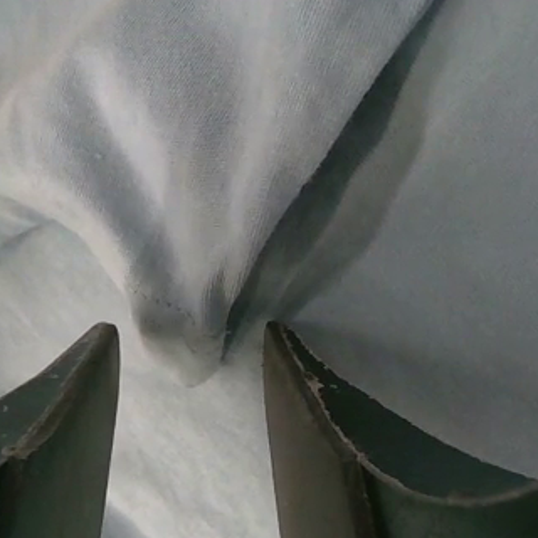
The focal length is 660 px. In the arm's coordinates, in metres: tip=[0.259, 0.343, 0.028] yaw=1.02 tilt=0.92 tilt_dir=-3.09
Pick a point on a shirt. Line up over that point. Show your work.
Shirt: pixel (174, 93)
Spot straight below the gripper: (190, 338)
Gap right in the image ~ -0.001 m
Gap up in the image ~ 0.053 m
Image right, in the arm's axes = (cos(yaw), sin(yaw)) = (cos(1.02), sin(1.02)) = (0.523, 0.852)
Image up, in the arm's axes = (-sin(yaw), cos(yaw)) = (-0.852, 0.523)
Move = gap right * image right + gap up * image up = -0.001 * (0.523, 0.852) + 0.053 * (-0.852, 0.523) = (-0.046, 0.027) m
Target = tip + move = (0.259, 0.343) + (-0.046, 0.027) = (0.213, 0.370) m
Distance to move = sqrt((-0.046)**2 + 0.027**2) = 0.053 m
Already lined up (within 0.02 m)? 0.053 >= 0.02, so no
